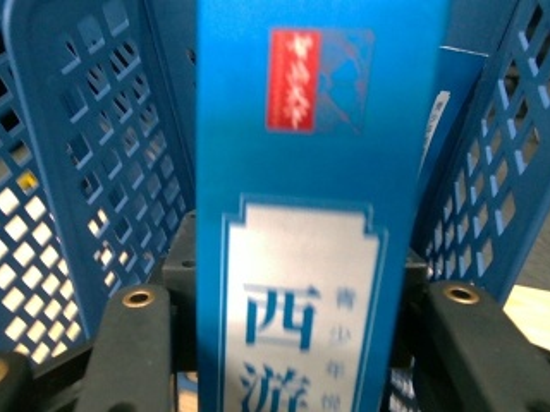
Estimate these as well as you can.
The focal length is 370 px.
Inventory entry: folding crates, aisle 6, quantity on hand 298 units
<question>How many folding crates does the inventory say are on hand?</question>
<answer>298 units</answer>
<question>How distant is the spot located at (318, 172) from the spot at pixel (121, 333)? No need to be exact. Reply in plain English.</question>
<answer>The Euclidean distance from the spot at pixel (121, 333) to the spot located at (318, 172) measures 4 centimetres.</answer>
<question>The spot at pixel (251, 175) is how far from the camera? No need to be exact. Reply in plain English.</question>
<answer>The camera depth at the spot at pixel (251, 175) is 6 centimetres.</answer>
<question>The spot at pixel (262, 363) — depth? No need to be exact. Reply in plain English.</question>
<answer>From where the picture was taken, the spot at pixel (262, 363) is about 7 centimetres away.</answer>
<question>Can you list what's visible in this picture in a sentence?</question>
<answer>I can see a blue item with Chinese writing and a red label, a blue plastic basket with holes in its sides, and dark gripper parts with brass-coloured fittings.</answer>
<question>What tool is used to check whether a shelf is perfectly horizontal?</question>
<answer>A spirit level</answer>
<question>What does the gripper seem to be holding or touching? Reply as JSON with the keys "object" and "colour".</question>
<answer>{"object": "a flat-faced item with Chinese writing", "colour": "blue"}</answer>
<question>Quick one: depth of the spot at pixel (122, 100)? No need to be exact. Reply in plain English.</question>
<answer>The estimated depth of the spot at pixel (122, 100) from the camera is 19 centimetres.</answer>
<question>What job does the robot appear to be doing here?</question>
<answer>It seems to be putting an item into a plastic basket or taking it out.</answer>
